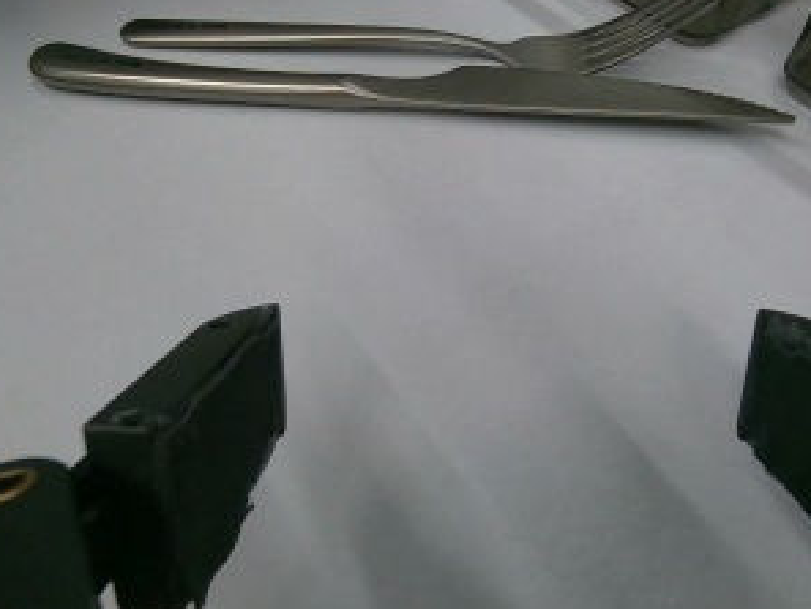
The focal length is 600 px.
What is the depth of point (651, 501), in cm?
11.1
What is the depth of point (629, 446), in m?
0.117
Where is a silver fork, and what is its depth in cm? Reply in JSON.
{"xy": [582, 53], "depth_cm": 18.6}
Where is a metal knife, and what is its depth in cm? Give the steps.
Pixel: (490, 91)
Edges: (30, 67), (767, 107)
Span in the image = sqrt((767 - 30)^2 + (107 - 67)^2) = 738 px
Physical span ≈ 22.3 cm
Depth = focal length * physical span / span in the image = 600 * 22.3 / 738 = 18.1 cm
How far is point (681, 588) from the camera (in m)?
0.102
